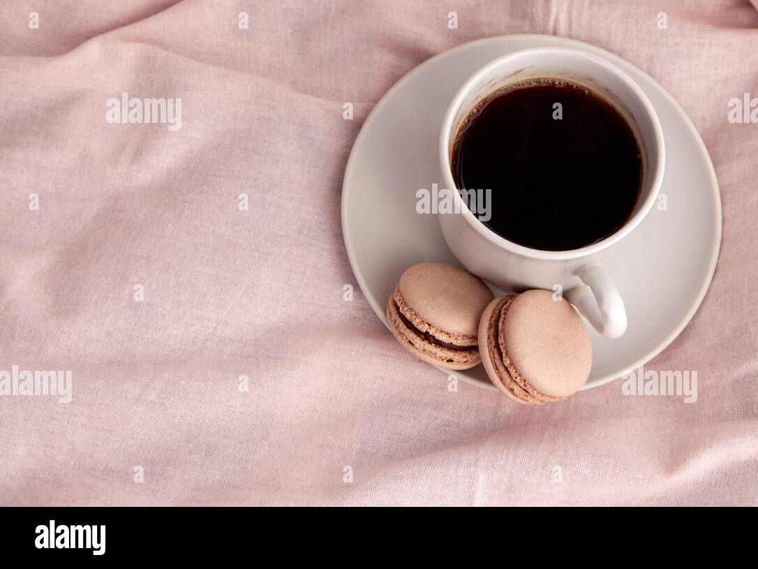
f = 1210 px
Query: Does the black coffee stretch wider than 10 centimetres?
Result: no
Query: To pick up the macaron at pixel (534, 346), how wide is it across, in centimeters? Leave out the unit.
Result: 4.7
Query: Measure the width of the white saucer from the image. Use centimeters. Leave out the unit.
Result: 14.7
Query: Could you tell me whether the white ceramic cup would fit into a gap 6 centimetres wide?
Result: no
